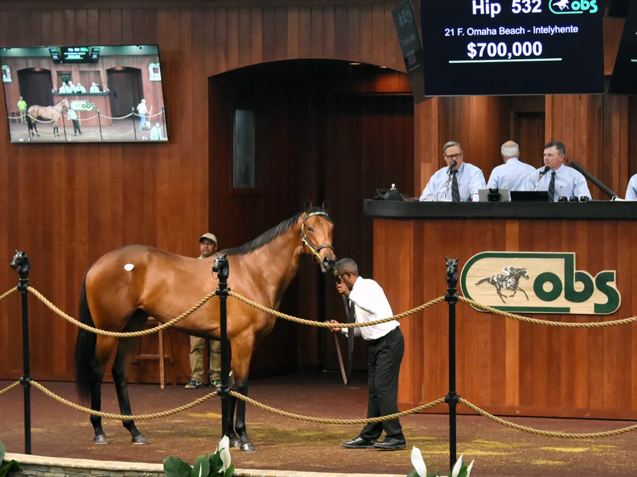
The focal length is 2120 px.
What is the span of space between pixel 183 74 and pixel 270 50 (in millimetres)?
890

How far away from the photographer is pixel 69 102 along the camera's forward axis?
20.4 meters

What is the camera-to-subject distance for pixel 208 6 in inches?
800

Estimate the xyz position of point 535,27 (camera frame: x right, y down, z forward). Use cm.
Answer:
(175, -170, 1708)

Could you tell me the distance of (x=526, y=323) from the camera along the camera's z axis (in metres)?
17.2

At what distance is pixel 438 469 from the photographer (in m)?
13.3

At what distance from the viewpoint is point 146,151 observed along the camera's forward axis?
808 inches

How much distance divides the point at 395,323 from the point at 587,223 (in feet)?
8.90

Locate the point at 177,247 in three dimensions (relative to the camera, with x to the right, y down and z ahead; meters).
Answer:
(-1.37, 0.09, 20.49)

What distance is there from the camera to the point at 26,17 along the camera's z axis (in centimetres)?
2065

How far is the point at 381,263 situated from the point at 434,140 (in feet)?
8.78

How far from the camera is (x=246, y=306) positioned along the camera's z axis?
1557 centimetres

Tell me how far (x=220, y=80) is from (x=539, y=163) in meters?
5.40

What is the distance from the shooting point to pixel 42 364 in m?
20.9

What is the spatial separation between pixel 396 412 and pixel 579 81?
3791 millimetres

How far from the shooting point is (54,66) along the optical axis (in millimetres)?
20327

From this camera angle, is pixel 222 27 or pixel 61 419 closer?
pixel 61 419

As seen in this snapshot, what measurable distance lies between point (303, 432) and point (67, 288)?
5378 millimetres

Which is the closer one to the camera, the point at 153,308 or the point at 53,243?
the point at 153,308

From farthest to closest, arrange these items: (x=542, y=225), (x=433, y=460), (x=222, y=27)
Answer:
(x=222, y=27)
(x=542, y=225)
(x=433, y=460)

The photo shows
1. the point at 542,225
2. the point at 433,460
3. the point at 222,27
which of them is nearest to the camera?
the point at 433,460

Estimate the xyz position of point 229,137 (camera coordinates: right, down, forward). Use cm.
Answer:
(-89, -101, 2116)

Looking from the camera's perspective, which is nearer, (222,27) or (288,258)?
(288,258)
